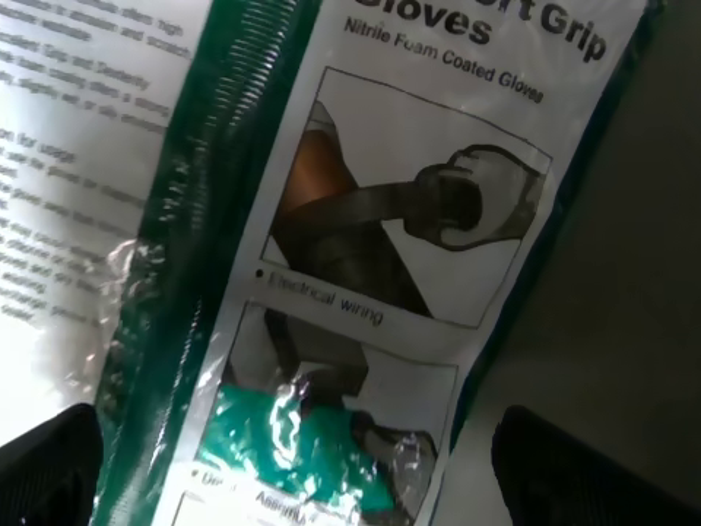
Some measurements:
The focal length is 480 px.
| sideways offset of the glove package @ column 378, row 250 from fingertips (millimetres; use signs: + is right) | 17 |
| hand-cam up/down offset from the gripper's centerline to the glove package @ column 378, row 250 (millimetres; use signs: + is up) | 34 |
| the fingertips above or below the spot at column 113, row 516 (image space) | above |
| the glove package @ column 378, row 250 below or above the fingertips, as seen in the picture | above |
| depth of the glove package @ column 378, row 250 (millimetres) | 92 |
